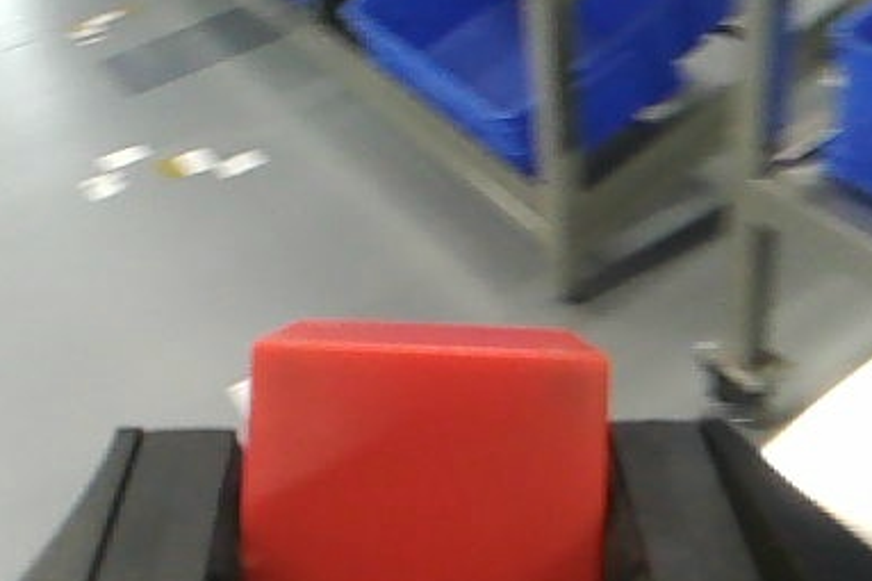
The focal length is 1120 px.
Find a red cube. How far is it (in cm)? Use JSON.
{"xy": [424, 495], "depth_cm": 10.3}
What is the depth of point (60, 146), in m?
2.023
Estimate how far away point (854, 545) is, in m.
0.088
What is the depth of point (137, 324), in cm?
162.0
